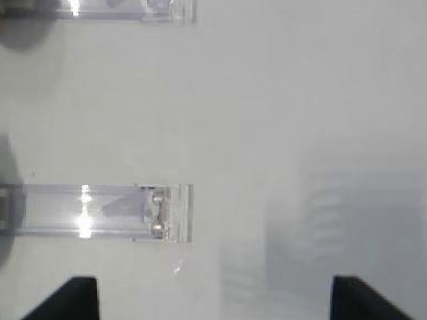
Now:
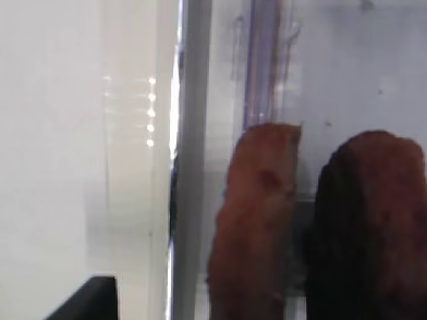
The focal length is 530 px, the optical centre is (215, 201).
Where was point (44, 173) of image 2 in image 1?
out of view
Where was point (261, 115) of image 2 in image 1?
out of view
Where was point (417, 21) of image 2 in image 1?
[12, 91]
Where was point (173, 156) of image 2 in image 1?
out of view
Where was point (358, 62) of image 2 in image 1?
out of view
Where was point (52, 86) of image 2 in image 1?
out of view
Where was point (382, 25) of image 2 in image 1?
out of view
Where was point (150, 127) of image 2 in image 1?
out of view
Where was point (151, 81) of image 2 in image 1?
out of view
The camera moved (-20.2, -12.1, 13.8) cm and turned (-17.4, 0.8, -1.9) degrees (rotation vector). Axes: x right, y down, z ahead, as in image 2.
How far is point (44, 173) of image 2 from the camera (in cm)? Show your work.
Same point in image 1: out of view, so can't triangulate
Depth ≈ 18.6 cm
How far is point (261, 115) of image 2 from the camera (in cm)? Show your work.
Same point in image 1: out of view, so can't triangulate
Depth ≈ 18.4 cm
